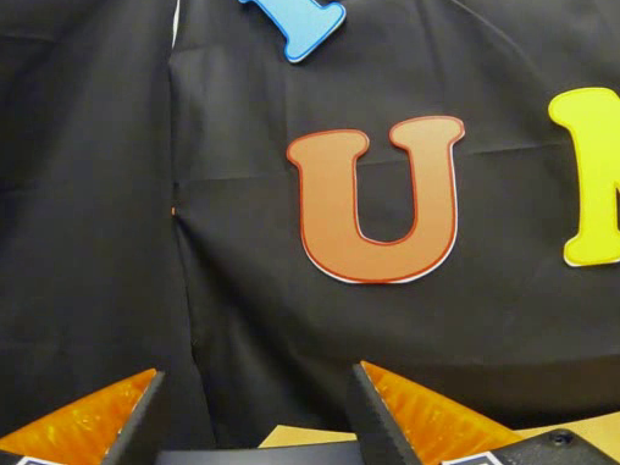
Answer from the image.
Ranking the spot at (x=436, y=57) and the spot at (x=111, y=62) by depth, the farther comes out as the spot at (x=111, y=62).
Relative to the camera, the spot at (x=32, y=400) sits at a depth of 55.2 centimetres.
Between the spot at (x=260, y=9) and the spot at (x=203, y=176), the distance is 45.3 centimetres.
The range from the camera to the spot at (x=260, y=9) is 72.5 centimetres.
From the camera's viewpoint, the closer of the spot at (x=320, y=223) and the spot at (x=569, y=65) is the spot at (x=569, y=65).
Measured from the camera, the spot at (x=203, y=176) is 75.1 centimetres away.
Going straight from the spot at (x=111, y=62) to the spot at (x=569, y=65) covers 88.0 centimetres.
